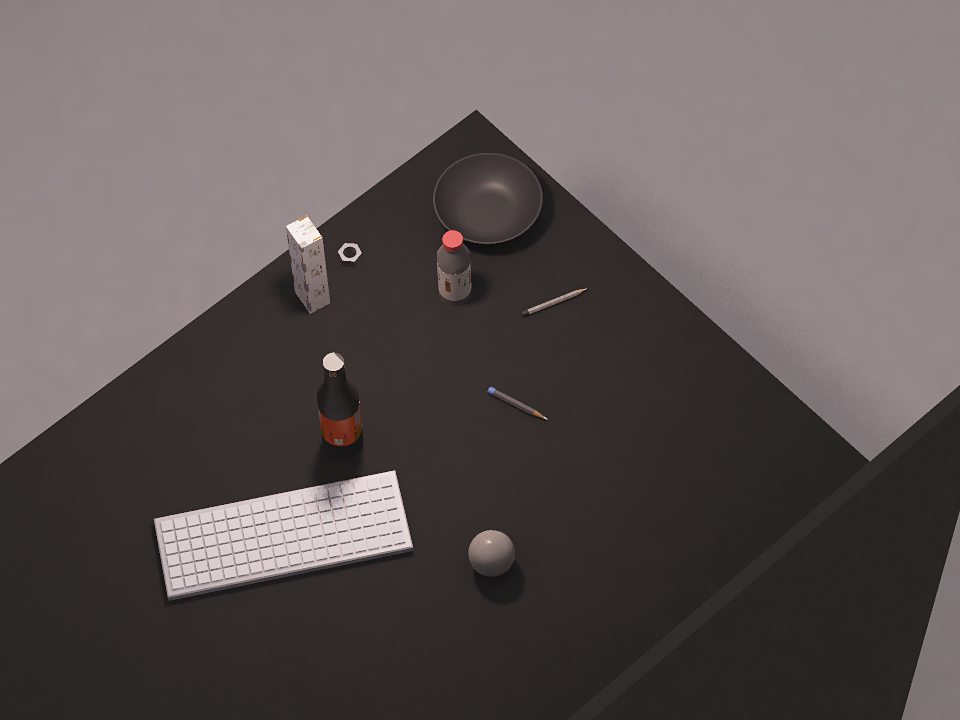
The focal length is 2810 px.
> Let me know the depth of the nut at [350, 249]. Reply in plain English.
Roughly 432 centimeters from the viewpoint.
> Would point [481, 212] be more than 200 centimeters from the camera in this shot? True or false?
True.
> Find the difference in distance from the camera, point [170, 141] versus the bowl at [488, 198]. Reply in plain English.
It's 116 centimeters farther away.
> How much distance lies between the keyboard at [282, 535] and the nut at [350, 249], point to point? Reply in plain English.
~50 centimeters
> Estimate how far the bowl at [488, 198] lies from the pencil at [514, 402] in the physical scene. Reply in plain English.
37 centimeters or so.
